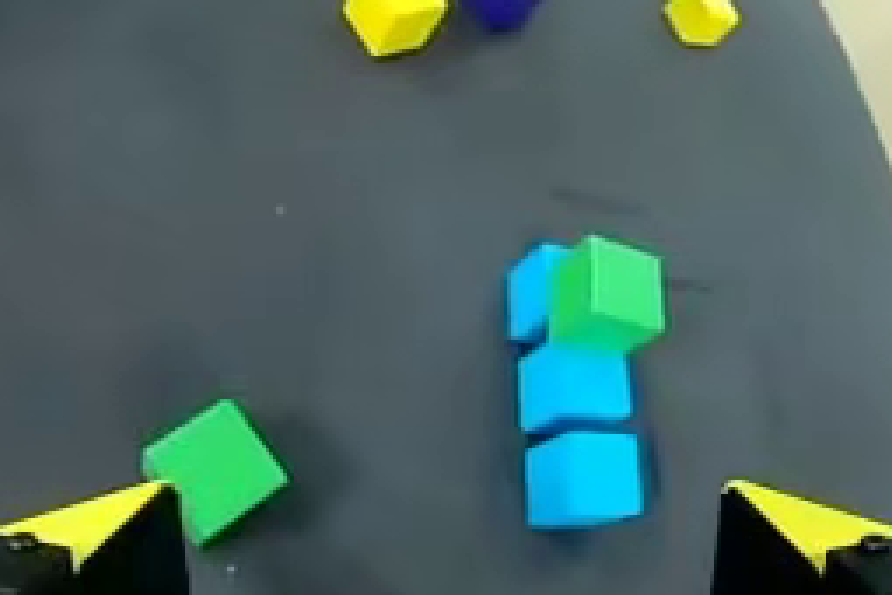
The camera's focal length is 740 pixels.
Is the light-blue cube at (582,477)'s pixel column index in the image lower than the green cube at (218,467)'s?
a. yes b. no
b.
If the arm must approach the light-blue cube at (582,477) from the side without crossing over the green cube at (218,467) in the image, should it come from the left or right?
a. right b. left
a.
